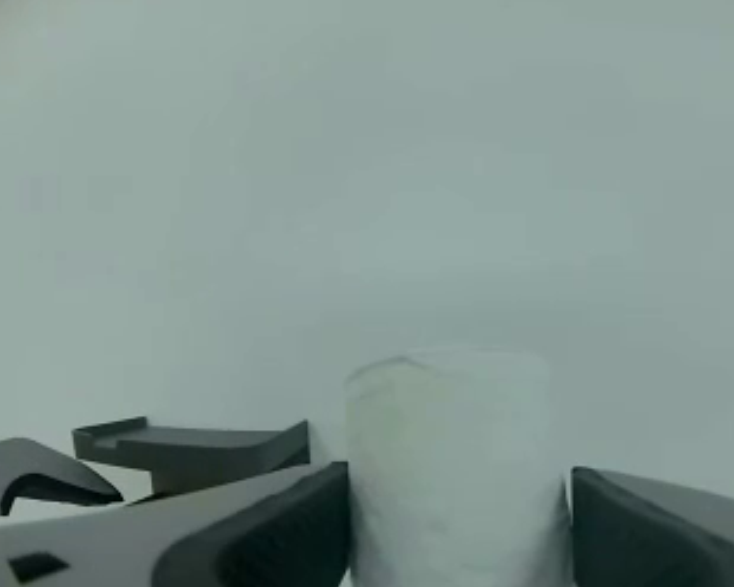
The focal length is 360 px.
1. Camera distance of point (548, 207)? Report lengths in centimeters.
Its depth is about 28.9 centimeters.
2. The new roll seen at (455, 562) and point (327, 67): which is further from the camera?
The more distant is point (327, 67).
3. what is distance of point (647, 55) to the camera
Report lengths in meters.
0.295 meters or so.
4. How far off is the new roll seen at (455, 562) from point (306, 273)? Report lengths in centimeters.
27.3 centimeters or so.
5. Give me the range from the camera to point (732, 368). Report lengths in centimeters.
About 22.2 centimeters.
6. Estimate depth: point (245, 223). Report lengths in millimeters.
About 345 millimeters from the camera.
